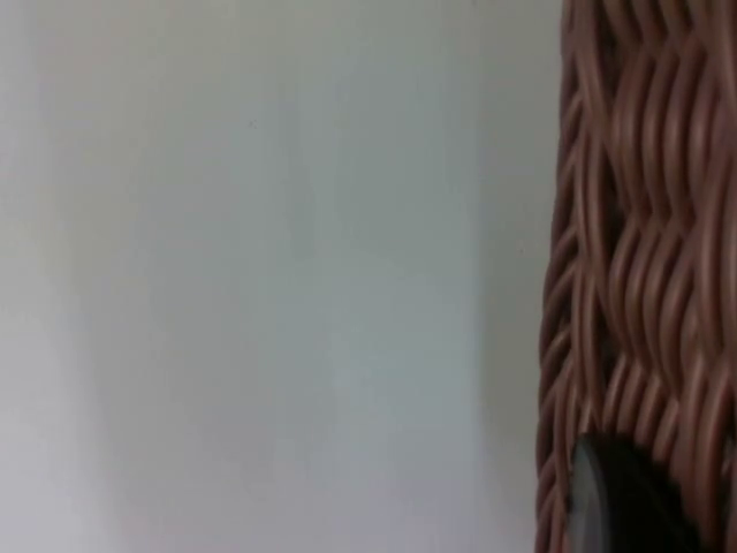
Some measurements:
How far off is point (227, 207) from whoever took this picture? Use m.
About 0.236 meters.

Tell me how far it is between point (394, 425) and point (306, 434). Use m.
About 0.036 meters.

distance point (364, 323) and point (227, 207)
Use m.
About 0.066 meters.

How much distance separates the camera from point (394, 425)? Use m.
About 0.275 meters.

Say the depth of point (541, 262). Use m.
About 0.288 meters.

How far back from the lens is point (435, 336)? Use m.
About 0.276 meters.

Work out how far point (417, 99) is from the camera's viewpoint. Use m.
About 0.256 meters.

